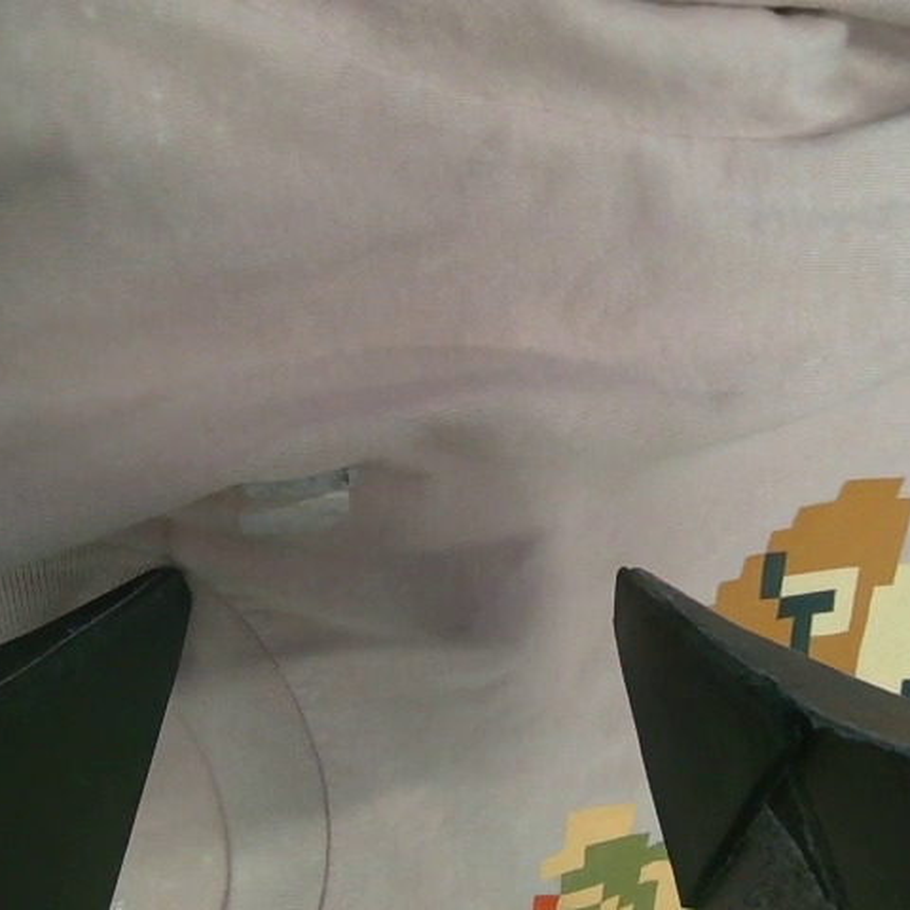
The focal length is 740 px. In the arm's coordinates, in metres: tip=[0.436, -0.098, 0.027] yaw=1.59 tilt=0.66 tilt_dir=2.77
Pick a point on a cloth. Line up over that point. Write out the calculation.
Cloth: at (628, 283)
Spot straight below the gripper: (377, 553)
Gap right in the picture: about 0.059 m
Gap up in the picture: about 0.059 m
Picture right, in the arm's axes = (cos(yaw), sin(yaw)) = (cos(1.59), sin(1.59)) = (-0.019, 1.000)
Picture up, in the arm's axes = (-sin(yaw), cos(yaw)) = (-1.000, -0.019)
Move = gap right * picture right + gap up * picture up = 0.059 * (-0.019, 1.000) + 0.059 * (-1.000, -0.019) = (-0.060, 0.058) m
Goal = tip + move = (0.436, -0.098) + (-0.060, 0.058) = (0.376, -0.040) m
Length of the move = sqrt((-0.060)^2 + 0.058^2) = 0.083 m
Lined up already (within 0.02 m)? 0.083 >= 0.02, so no
